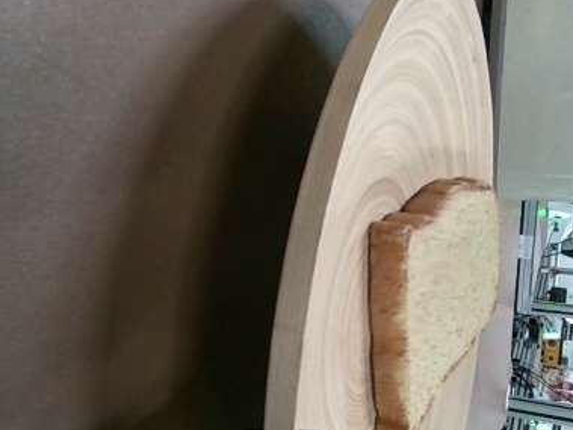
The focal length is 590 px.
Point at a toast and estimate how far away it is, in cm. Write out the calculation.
Position in the image: (434, 296)
Opposite edges: (433, 182), (433, 400)
Span in the image = 400 - 182 = 218 px
Actual span ~ 11.2 cm
Depth = focal length * actual span / span in the image = 590 * 11.2 / 218 = 30.3 cm
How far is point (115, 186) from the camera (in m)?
0.138
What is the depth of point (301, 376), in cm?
13.9
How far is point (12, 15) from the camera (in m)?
0.109
